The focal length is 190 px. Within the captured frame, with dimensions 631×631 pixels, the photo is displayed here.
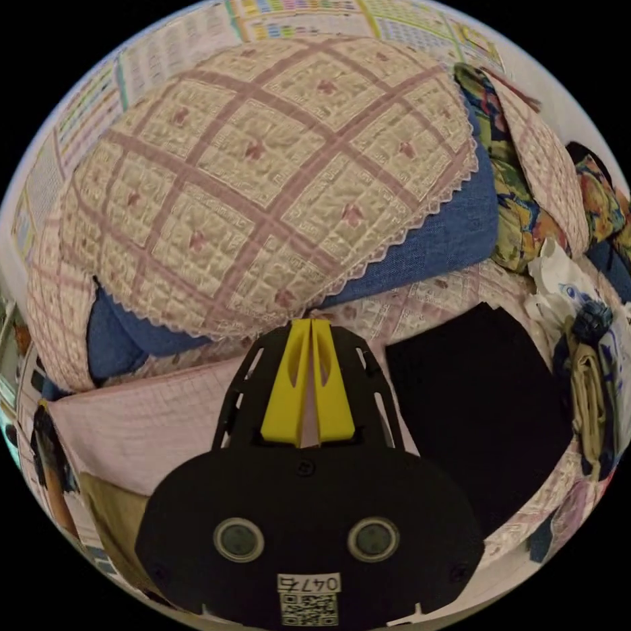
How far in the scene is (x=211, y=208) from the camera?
213mm

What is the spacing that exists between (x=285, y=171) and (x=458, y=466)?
45.7 centimetres

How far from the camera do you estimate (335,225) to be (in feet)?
0.775

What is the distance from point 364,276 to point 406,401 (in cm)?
19.8

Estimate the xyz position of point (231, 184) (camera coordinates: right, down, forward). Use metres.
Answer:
(-0.112, -0.175, 0.203)

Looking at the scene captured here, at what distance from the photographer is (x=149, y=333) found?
296mm

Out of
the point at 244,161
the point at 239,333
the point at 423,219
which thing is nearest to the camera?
the point at 244,161

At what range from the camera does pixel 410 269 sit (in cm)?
29.7

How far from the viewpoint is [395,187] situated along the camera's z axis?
0.720ft

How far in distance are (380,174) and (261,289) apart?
23.7 cm

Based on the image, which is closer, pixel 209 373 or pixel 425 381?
pixel 425 381

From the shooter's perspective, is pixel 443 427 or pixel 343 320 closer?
pixel 443 427

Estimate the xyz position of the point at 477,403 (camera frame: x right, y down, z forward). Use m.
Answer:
(0.245, 0.130, 0.201)

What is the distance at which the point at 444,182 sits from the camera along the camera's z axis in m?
0.219

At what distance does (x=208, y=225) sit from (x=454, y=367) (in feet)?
1.388

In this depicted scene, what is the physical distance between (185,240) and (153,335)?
21.7cm

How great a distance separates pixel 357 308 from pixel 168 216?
1.214ft

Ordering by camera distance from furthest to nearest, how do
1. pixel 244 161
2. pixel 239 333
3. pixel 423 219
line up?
pixel 239 333, pixel 423 219, pixel 244 161

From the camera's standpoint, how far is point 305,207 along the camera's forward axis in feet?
0.733

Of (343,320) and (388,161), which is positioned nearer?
(388,161)

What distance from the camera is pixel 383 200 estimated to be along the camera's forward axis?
0.740 ft

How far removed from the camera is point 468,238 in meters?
0.282

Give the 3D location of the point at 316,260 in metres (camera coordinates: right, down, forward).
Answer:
(0.002, -0.076, 0.257)
